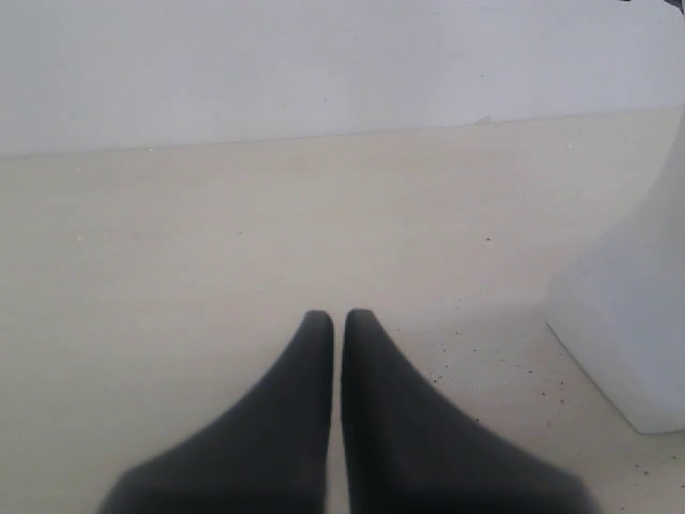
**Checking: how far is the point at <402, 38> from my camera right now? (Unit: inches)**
24.1 in

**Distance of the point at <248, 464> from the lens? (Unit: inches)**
2.3 in

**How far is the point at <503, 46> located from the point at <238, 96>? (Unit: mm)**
323 mm

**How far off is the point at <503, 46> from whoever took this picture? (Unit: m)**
0.637 m

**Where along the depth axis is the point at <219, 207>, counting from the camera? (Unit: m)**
0.520 m

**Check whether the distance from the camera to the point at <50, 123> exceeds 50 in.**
no

